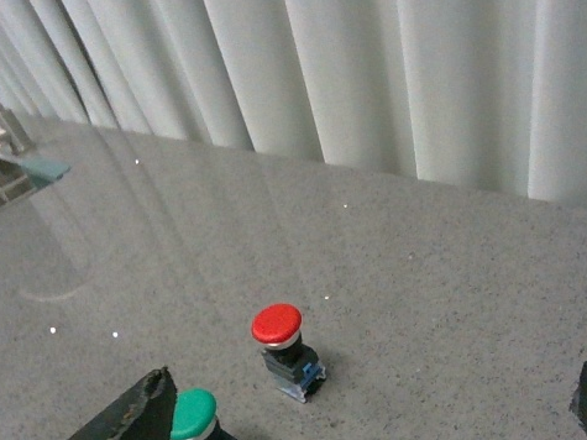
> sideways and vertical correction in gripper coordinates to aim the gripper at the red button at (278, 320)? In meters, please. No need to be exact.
0.04 left, then 0.14 down
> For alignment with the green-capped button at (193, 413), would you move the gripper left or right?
left
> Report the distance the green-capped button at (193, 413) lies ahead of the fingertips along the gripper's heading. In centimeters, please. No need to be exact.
15
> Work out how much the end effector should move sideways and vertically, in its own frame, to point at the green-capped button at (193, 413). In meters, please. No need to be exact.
0.09 left, then 0.17 down
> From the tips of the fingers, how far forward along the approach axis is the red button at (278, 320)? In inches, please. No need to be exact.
8
